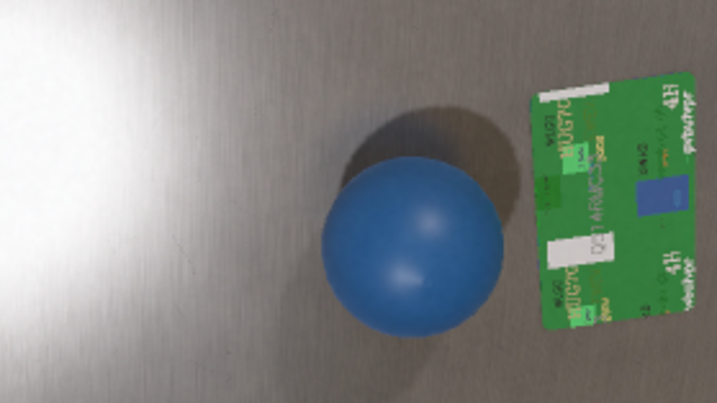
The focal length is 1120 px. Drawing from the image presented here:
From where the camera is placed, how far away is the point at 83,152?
0.358m

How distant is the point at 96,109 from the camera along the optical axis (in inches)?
13.93

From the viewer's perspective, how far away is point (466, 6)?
35.7cm

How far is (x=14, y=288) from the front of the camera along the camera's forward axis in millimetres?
371

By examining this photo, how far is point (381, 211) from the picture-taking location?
32.7 centimetres

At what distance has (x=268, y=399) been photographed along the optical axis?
1.296 feet

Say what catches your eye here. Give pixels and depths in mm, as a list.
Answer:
- ball (412, 247): 323 mm
- card (615, 198): 383 mm

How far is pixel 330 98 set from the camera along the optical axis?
1.186ft

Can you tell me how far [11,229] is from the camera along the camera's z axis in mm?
364

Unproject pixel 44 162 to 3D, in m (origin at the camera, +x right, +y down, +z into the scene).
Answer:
(-0.102, -0.013, 0.358)
